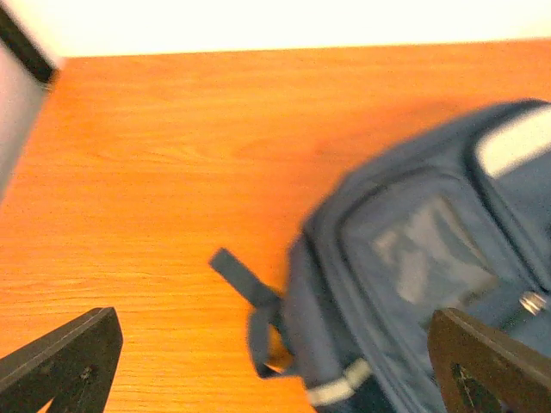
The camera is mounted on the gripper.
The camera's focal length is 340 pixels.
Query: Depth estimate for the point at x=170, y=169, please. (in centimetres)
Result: From the viewpoint of this photo, the point at x=170, y=169 is 44.2cm away.
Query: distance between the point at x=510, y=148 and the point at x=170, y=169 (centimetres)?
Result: Measured point to point, the point at x=510, y=148 and the point at x=170, y=169 are 37.1cm apart.
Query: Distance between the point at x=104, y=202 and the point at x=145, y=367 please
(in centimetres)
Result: The segment joining the point at x=104, y=202 and the point at x=145, y=367 has a length of 20.8cm.
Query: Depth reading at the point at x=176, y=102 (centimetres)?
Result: From the look of it, the point at x=176, y=102 is 49.6cm from the camera.
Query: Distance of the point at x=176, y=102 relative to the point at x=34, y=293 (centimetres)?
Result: The point at x=34, y=293 and the point at x=176, y=102 sit about 30.8cm from each other.
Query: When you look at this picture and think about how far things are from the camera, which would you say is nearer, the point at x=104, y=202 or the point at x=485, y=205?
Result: Looking at the point at x=104, y=202 and the point at x=485, y=205, the camera sits closer to the point at x=485, y=205.
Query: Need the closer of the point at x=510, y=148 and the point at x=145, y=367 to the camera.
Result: Of the two, the point at x=510, y=148 and the point at x=145, y=367, the one nearest the camera is the point at x=510, y=148.
